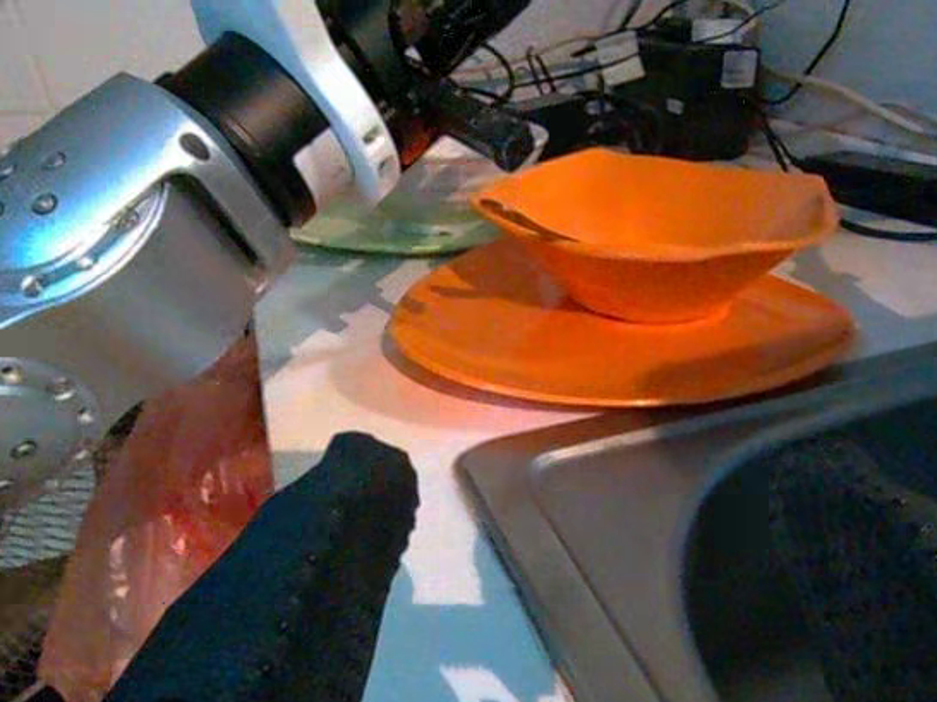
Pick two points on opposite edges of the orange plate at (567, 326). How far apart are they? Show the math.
True size ≈ 22.4 cm
Edge pixels: (400, 303), (830, 363)
Apparent size = sqrt((830 - 400)^2 + (363 - 303)^2) = 434 px
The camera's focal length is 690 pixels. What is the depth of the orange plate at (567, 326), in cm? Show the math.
Distance from the camera = focal length * true size / apparent size = 690 * 22.4 / 434 = 35.6 cm
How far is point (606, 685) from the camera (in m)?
0.191
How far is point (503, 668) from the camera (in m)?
0.199
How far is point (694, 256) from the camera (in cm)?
30.3
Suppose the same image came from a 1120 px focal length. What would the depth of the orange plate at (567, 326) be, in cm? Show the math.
Distance from the camera = focal length * true size / apparent size = 1120 * 22.4 / 434 = 57.8 cm
